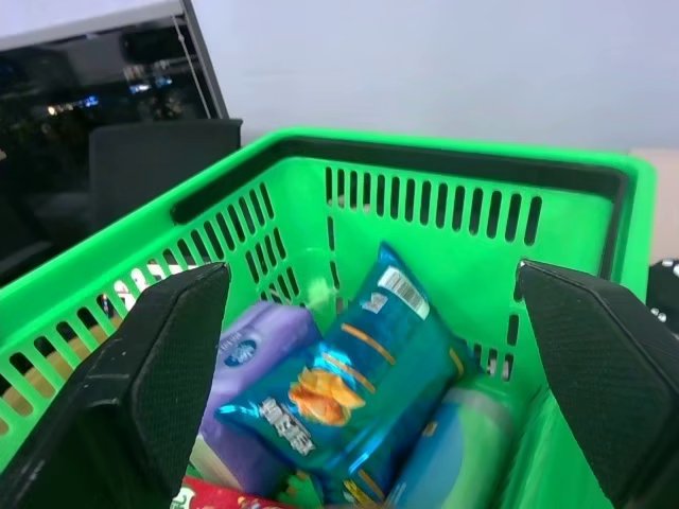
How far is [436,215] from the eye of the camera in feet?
0.986

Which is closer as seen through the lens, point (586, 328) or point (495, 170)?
point (586, 328)

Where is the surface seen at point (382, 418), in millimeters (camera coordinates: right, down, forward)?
(27, 101, 258)

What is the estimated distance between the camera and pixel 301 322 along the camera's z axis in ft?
1.028

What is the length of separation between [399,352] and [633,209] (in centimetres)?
15.6

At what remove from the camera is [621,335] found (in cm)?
6.6

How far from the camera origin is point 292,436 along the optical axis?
0.798ft

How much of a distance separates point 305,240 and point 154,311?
314 millimetres

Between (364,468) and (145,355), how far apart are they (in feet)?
0.720

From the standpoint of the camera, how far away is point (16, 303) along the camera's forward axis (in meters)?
0.216

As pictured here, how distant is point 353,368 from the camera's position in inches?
10.31

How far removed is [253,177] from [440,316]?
7.25 inches

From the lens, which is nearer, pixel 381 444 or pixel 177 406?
pixel 177 406

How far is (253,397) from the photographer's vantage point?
0.824ft

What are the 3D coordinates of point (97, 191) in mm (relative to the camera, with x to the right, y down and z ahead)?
(-520, -139, 890)

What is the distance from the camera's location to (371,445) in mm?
252

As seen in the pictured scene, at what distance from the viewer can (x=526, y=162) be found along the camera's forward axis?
25.3 cm

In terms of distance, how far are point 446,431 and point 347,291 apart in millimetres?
157

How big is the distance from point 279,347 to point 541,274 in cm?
22.7

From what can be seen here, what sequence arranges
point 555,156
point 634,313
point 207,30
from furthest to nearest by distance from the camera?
point 207,30, point 555,156, point 634,313

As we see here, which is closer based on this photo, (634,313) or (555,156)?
(634,313)

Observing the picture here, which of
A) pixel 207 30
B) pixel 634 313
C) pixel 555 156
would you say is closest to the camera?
pixel 634 313

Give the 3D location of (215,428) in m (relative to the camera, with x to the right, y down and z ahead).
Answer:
(-0.072, 0.101, 0.243)
